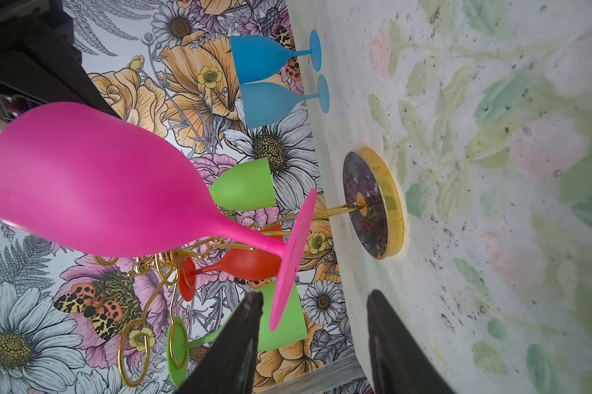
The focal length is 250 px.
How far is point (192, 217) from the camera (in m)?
0.151
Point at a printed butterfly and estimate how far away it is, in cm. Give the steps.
Pixel: (81, 301)
Opposite edges: (69, 293), (115, 324)
Span in the image = √((115 − 69)² + (324 − 293)²) = 55 px
Real span ≈ 13.3 cm
Depth = focal length × real span / span in the image = 250 × 13.3 / 55 = 60.5 cm
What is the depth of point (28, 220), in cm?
13.2
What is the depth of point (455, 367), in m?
0.262
